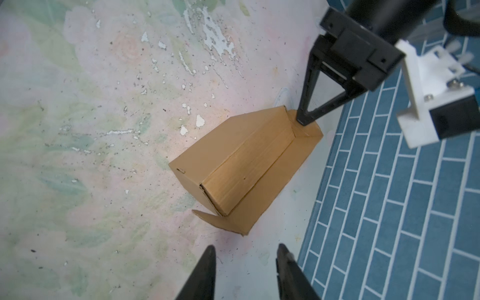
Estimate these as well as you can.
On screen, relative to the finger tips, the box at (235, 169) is higher.
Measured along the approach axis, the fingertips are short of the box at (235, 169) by 10.3 centimeters.
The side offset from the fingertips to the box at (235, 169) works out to 0.7 centimeters to the left.
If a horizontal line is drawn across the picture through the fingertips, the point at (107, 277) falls below it.
